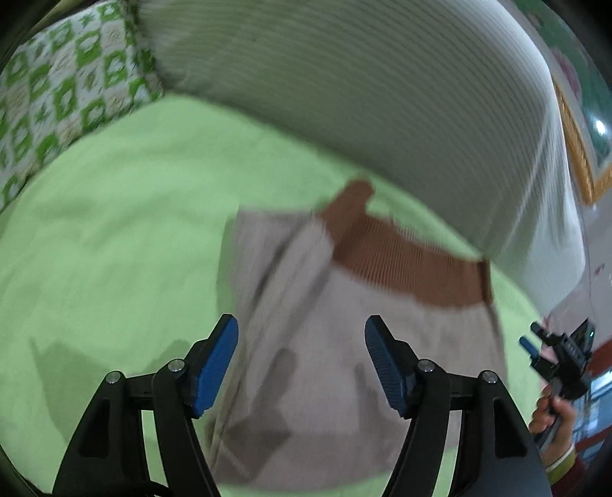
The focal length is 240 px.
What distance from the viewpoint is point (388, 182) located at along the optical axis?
1.034ft

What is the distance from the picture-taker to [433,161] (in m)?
0.274

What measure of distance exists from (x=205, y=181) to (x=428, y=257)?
297 millimetres

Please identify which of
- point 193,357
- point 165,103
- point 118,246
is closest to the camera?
point 193,357

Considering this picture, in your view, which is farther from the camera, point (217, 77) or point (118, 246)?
point (217, 77)

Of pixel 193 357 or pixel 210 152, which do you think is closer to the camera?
pixel 193 357

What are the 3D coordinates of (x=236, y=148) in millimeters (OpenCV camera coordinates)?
(-76, -114, 240)

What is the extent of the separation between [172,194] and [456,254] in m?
0.414

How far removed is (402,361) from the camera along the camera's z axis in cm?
7.7

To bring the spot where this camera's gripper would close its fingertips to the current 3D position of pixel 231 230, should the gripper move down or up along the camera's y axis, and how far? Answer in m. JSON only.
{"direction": "up", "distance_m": 0.053}

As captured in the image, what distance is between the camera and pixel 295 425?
0.500 ft

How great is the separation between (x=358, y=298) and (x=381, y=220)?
0.109 meters

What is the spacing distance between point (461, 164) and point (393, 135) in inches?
4.24

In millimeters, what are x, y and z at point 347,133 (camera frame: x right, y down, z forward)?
(59, -155, 285)

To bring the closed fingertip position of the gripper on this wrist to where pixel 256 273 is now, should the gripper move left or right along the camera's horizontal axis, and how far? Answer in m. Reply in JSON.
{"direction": "left", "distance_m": 0.040}

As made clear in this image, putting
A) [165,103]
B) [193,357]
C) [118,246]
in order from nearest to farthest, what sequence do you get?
[193,357], [118,246], [165,103]

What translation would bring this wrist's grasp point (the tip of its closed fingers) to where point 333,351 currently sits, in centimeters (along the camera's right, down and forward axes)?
(2.7, 5.9, 7.0)

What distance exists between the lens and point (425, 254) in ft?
0.979

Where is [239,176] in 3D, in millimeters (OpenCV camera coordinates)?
(-67, -77, 232)

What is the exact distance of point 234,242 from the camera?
0.203 m

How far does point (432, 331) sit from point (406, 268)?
99 millimetres

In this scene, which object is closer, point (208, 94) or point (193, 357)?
point (193, 357)

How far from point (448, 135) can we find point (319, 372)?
0.316m

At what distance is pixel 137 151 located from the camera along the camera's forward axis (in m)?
0.188

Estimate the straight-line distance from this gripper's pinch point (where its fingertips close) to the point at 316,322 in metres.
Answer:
0.084

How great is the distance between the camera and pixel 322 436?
0.509 ft

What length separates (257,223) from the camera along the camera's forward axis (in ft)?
0.709
